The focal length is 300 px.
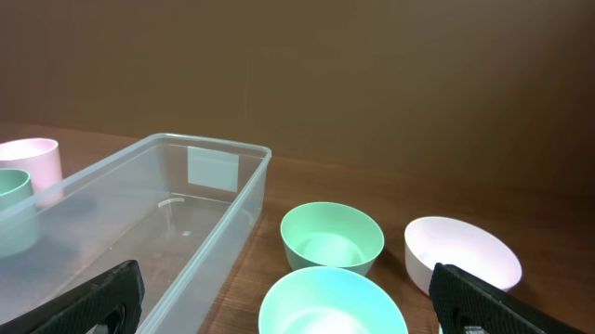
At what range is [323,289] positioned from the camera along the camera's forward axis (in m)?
0.289

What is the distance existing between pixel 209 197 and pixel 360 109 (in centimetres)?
31.7

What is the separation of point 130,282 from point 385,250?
35.2 centimetres

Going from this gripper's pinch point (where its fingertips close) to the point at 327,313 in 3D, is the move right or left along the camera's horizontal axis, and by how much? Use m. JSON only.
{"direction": "right", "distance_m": 0.033}

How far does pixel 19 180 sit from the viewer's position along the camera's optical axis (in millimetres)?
339

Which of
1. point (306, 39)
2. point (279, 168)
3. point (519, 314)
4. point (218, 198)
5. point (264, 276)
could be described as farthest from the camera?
point (279, 168)

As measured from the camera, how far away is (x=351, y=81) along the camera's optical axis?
0.551 metres

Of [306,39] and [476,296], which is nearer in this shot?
[476,296]

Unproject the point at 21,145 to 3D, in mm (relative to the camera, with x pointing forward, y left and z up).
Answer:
(425, 388, 29)

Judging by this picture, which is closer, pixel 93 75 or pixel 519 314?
pixel 519 314

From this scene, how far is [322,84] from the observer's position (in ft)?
1.844

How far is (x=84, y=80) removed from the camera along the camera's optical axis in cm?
64.1

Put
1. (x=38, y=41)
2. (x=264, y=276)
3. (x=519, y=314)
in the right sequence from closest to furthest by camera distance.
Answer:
1. (x=519, y=314)
2. (x=264, y=276)
3. (x=38, y=41)

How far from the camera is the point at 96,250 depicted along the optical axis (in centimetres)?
34.7

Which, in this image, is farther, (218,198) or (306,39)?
(306,39)

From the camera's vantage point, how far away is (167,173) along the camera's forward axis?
0.454 m

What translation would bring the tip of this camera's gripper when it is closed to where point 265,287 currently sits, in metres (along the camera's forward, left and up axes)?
(0.226, 0.031, -0.095)

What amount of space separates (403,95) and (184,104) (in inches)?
17.04

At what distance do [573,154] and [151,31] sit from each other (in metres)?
0.815

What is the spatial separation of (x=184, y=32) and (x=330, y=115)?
31.7 centimetres

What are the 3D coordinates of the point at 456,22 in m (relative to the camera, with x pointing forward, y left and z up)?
(0.485, -0.263, 0.233)

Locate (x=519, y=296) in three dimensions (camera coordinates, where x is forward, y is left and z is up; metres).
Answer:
(0.333, -0.251, -0.146)

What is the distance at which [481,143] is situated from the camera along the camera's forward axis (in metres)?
0.559

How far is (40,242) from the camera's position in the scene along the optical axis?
0.277 meters

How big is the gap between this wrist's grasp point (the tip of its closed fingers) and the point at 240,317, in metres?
0.226

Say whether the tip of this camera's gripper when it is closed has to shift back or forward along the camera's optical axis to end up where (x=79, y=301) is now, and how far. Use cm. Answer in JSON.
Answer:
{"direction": "back", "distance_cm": 2.8}

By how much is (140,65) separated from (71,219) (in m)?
0.404
